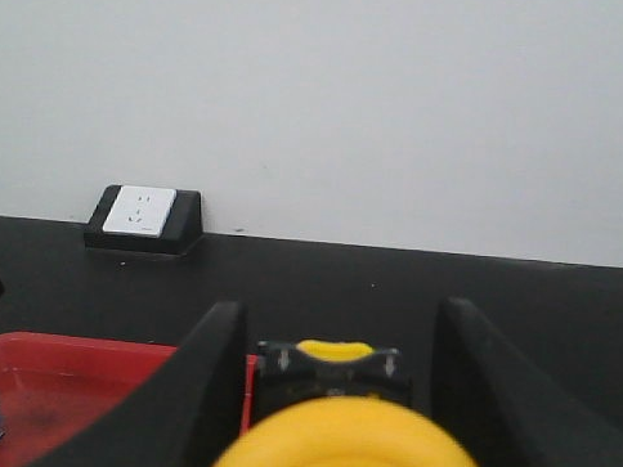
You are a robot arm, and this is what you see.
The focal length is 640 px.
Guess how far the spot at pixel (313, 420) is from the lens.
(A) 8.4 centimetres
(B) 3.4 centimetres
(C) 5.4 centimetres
(A) 8.4 centimetres
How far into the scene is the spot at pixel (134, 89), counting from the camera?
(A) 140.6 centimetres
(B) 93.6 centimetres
(B) 93.6 centimetres
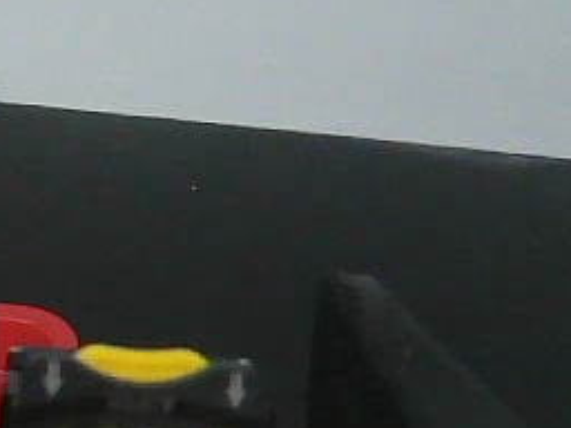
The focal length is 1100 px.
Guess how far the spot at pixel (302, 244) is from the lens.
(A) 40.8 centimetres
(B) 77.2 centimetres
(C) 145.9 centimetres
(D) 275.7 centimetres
(B) 77.2 centimetres
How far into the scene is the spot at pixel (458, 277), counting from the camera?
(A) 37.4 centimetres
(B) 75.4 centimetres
(B) 75.4 centimetres
